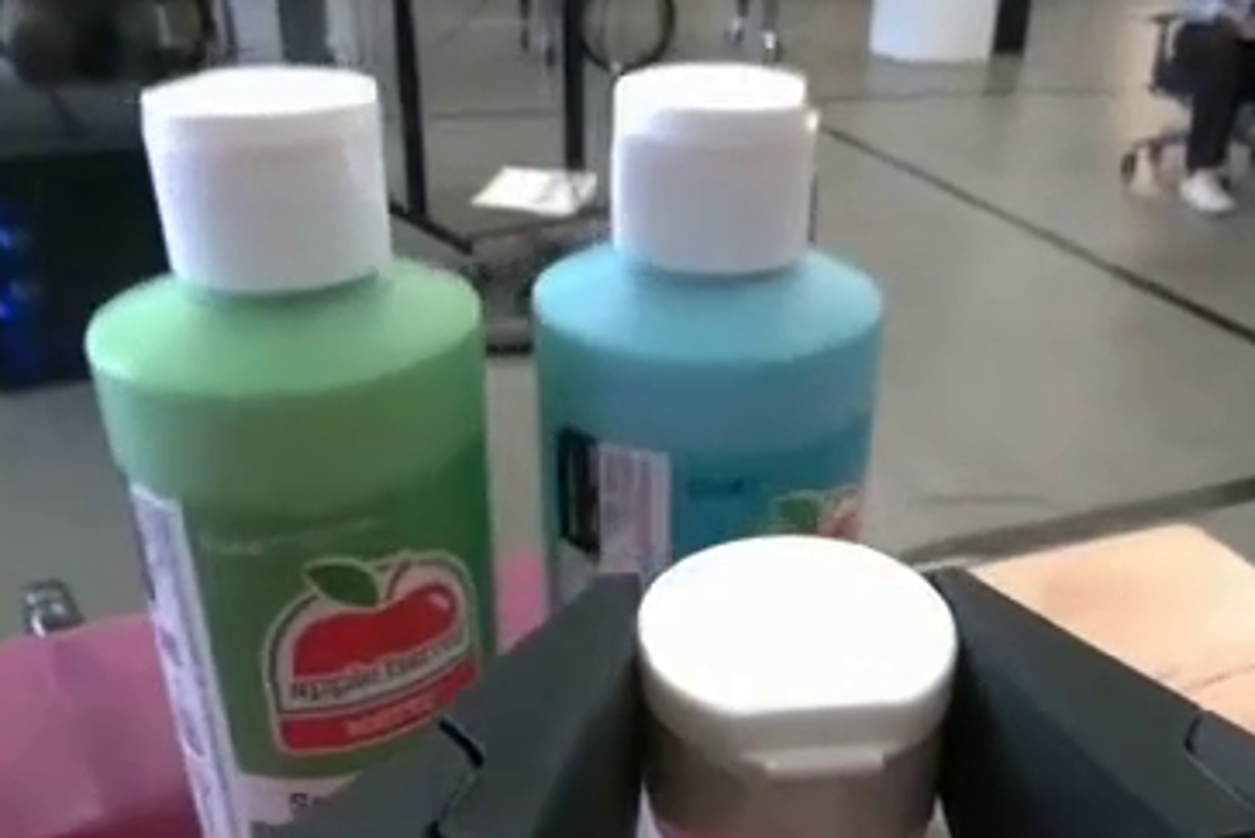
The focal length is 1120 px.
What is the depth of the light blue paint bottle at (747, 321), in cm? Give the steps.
Real size: about 4.7 cm
Endpoints: (532, 339), (883, 311)
Size in the image = sqrt((883 - 532)^2 + (339 - 311)^2) = 352 px
Distance = focal length * real size / size in the image = 1120 * 4.7 / 352 = 15.0 cm
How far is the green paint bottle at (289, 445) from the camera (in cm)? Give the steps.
Real size: about 4.4 cm
Endpoints: (130, 483), (483, 400)
Size in the image = sqrt((483 - 130)^2 + (483 - 400)^2) = 363 px
Distance = focal length * real size / size in the image = 1120 * 4.4 / 363 = 13.6 cm
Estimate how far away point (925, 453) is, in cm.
217.5
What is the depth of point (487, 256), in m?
2.927
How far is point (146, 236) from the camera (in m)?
2.227
